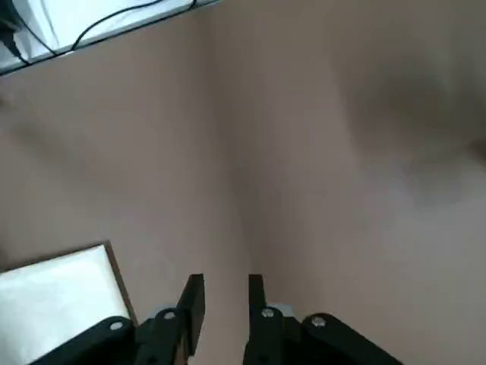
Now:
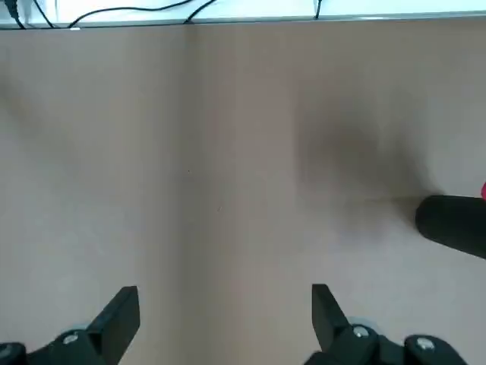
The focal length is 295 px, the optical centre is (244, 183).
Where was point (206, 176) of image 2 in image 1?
[256, 170]
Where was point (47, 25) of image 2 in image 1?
[50, 54]
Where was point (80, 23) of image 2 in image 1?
[81, 41]
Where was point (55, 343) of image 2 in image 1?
on the gripper
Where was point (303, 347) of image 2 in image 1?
[394, 317]
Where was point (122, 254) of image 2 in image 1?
[192, 266]
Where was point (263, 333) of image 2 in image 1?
[350, 312]
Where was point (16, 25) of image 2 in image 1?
[19, 63]
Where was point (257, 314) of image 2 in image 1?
[339, 295]
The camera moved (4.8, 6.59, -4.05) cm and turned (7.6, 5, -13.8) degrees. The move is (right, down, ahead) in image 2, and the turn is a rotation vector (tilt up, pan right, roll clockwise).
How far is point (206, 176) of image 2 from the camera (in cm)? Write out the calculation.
Match in image 1: (256, 170)
Lens distortion: small
With the camera's turn undone = (256, 170) rotated by (-7.6, -5, 13.8) degrees = (229, 209)
Parallax in y = 209 − 176 = 33 px
Pixels from centre = 209 − 183 = 26 px
Depth = (focal length × move down − pixels from centre × move ahead) / parallax = (295 × 6.59 − 26 × (-4.05)) / 33 = (1944.05 − (-105.3)) / 33 = 2049.35 / 33 = 62.1 cm
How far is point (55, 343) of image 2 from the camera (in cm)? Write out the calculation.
Match in image 1: it moves with the camera, so can't triangulate
Depth by eye ≈ 9.5 cm
